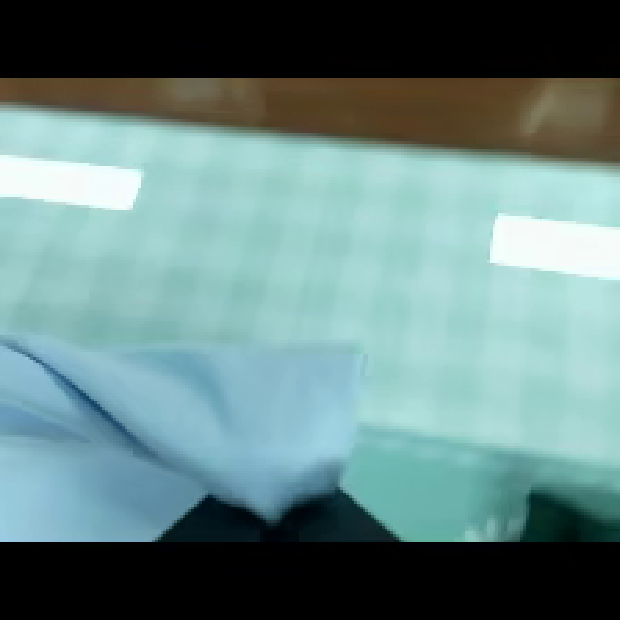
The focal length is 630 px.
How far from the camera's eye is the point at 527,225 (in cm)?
68.8

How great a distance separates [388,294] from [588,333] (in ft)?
0.650

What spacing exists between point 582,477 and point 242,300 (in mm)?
371

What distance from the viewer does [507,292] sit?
0.659 m

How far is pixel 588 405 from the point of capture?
23.57 inches

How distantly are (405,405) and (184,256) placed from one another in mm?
297

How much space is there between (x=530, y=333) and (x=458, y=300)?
3.05 inches

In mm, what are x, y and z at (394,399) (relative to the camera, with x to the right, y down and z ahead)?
(122, 54, 619)

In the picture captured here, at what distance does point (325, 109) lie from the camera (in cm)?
78.1

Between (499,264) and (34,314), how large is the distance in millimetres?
505

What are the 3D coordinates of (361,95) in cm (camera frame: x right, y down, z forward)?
(11.3, -30.7, 78.3)

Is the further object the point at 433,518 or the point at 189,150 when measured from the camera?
the point at 189,150

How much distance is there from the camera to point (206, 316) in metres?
0.681

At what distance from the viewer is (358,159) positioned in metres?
0.752

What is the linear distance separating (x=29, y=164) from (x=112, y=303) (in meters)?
0.234

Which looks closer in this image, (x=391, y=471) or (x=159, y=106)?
(x=391, y=471)

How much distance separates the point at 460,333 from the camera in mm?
645

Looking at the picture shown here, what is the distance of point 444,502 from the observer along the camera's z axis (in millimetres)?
567

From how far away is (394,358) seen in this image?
63.9 centimetres

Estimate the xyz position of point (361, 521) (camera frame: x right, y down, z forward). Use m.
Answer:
(0.020, 0.039, 0.141)
